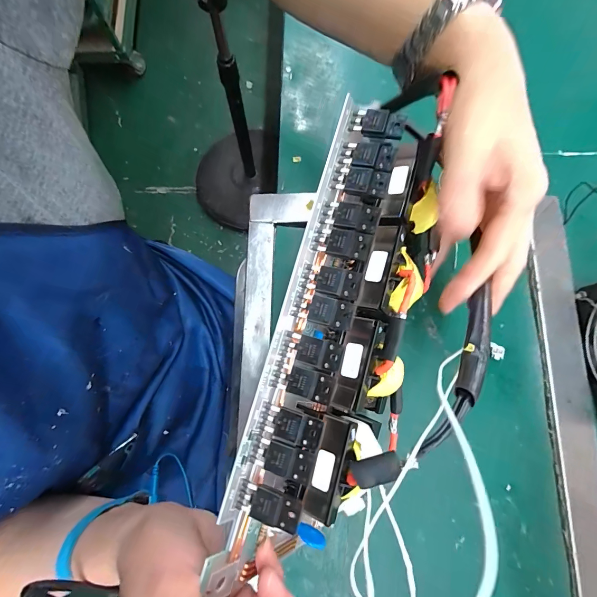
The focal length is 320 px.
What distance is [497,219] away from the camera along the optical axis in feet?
0.64

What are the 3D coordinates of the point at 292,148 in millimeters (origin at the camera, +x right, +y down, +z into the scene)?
(-7, -158, 341)

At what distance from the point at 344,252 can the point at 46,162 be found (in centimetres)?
19.3

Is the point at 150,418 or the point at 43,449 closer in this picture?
the point at 43,449

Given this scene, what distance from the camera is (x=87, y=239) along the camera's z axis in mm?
214

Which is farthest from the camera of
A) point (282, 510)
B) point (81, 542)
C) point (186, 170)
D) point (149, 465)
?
point (186, 170)

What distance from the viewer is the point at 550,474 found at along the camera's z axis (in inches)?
10.26

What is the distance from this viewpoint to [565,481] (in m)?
0.26

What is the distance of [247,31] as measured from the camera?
4.800ft

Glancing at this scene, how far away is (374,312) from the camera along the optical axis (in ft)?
0.63

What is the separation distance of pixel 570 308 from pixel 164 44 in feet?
5.31

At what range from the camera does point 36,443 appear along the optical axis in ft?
0.62

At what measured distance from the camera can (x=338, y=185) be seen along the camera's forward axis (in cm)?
19.0

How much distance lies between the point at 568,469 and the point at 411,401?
134mm

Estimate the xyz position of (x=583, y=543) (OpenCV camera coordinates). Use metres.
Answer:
(0.225, 0.195, 0.251)

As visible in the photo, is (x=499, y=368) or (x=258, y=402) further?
(x=499, y=368)

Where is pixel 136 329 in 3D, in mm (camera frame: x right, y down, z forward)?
(-144, 28, 274)

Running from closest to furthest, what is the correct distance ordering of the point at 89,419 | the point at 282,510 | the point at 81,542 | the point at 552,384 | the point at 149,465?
the point at 282,510 → the point at 81,542 → the point at 89,419 → the point at 552,384 → the point at 149,465

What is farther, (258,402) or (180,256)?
(180,256)

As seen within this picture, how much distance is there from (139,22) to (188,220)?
0.84m

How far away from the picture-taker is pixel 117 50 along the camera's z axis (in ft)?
3.81

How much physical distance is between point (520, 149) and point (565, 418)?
8.97 inches

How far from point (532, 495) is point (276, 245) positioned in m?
0.30
